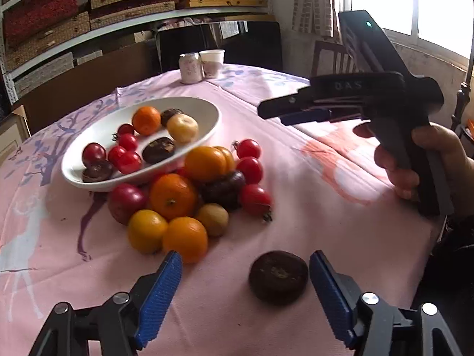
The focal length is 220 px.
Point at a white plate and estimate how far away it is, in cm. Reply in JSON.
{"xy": [207, 114], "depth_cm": 33.2}
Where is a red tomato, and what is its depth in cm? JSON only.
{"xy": [253, 171], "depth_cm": 22.1}
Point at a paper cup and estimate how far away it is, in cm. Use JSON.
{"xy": [213, 59], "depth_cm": 53.9}
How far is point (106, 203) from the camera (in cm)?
22.7
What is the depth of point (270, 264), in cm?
14.7
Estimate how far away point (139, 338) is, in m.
0.06
